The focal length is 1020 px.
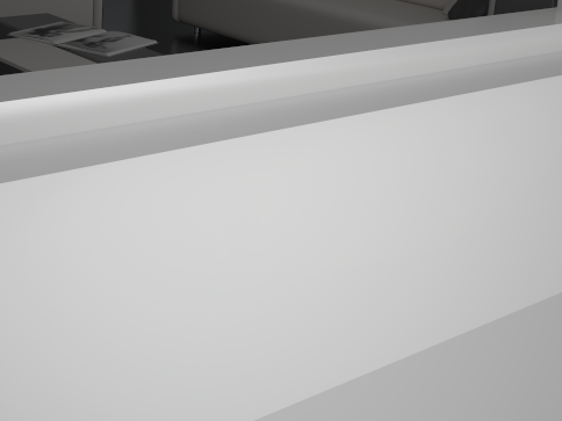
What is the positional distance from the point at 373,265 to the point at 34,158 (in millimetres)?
1313

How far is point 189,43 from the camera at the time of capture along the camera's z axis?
5.76 meters

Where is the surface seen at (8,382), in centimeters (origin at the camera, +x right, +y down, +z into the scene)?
(-49, 31, 187)

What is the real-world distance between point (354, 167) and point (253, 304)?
0.38 meters

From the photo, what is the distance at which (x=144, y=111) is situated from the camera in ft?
4.83

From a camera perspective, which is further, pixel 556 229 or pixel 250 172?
pixel 556 229

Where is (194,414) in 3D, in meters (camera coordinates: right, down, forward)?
(-0.18, 0.43, 2.23)

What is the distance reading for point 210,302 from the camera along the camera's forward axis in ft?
7.07

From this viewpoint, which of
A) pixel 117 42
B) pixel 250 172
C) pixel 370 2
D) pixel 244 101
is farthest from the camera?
pixel 370 2

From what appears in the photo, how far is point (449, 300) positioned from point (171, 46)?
3283 millimetres

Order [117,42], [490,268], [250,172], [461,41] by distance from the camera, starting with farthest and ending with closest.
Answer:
1. [117,42]
2. [490,268]
3. [250,172]
4. [461,41]

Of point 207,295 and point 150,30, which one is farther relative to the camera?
point 150,30

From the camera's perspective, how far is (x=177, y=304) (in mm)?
2092

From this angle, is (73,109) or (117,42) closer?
(73,109)

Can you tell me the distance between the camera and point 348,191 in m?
2.34

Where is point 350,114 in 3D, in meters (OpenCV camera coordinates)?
(0.11, -0.15, 1.59)

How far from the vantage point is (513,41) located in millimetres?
2027

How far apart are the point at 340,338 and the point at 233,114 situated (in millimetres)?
1061

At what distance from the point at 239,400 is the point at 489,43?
948mm

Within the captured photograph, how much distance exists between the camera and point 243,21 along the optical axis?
5.56m

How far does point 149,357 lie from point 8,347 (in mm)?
332

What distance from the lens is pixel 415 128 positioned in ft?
7.94

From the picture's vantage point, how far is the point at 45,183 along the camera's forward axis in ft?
5.84
